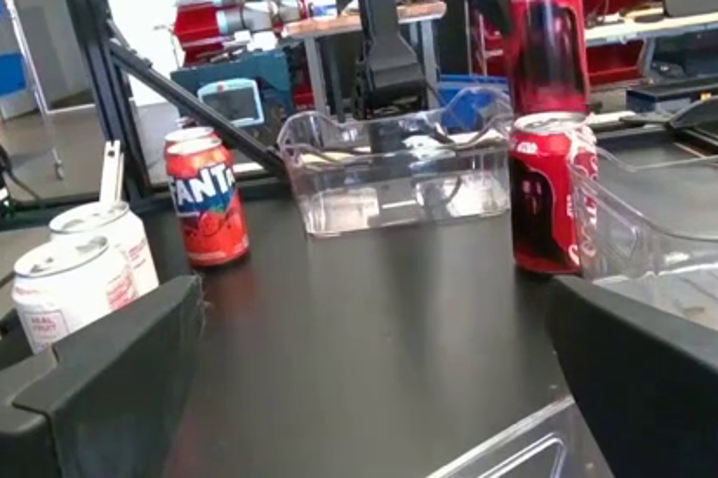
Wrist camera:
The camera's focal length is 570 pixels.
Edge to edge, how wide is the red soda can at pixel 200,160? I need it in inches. 2.5
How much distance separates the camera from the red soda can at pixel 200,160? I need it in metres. 0.537
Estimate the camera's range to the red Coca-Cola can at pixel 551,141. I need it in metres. 0.435
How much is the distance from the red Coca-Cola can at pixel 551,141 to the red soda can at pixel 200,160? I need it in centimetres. 31.1
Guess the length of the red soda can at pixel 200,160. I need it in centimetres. 12.6
